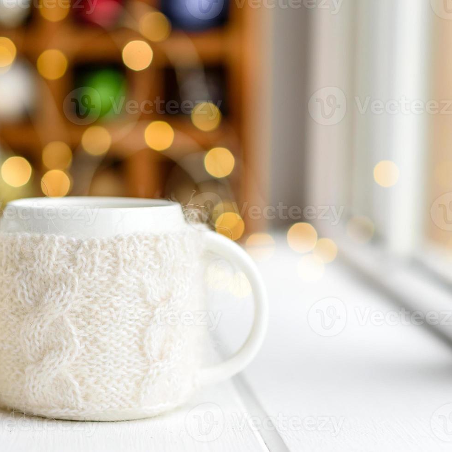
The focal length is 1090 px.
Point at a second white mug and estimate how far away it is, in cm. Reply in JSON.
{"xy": [100, 306], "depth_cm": 45.6}
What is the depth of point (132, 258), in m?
0.460
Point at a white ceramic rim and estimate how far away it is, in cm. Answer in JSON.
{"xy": [92, 217], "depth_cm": 45.9}
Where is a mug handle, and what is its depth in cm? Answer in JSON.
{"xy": [259, 311], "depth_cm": 48.4}
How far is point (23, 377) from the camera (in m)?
0.462
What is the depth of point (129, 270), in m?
0.459
